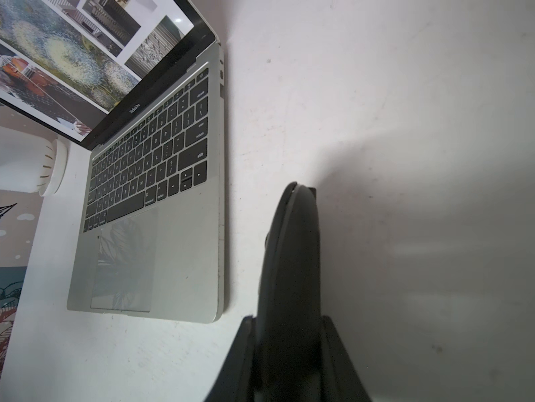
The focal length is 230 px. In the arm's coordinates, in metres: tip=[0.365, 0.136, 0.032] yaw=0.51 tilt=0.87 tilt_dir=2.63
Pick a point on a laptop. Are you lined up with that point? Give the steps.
Laptop: at (110, 70)
Spot straight below the gripper: (317, 316)
Error right in the picture ≈ -0.217 m
Error up in the picture ≈ 0.208 m
Picture right, in the arm's axes = (cos(yaw), sin(yaw)) = (cos(0.51), sin(0.51)) = (0.873, 0.488)
Picture up, in the arm's axes = (-sin(yaw), cos(yaw)) = (-0.488, 0.873)
Move = error right × picture right + error up × picture up = -0.217 × (0.873, 0.488) + 0.208 × (-0.488, 0.873) = (-0.291, 0.076) m
Target = tip + move = (0.365, 0.136) + (-0.291, 0.076) = (0.074, 0.212) m
Length of the move = √((-0.291)² + 0.076²) = 0.301 m
Lined up (within 0.02 m)? 0.301 ≥ 0.02, so no
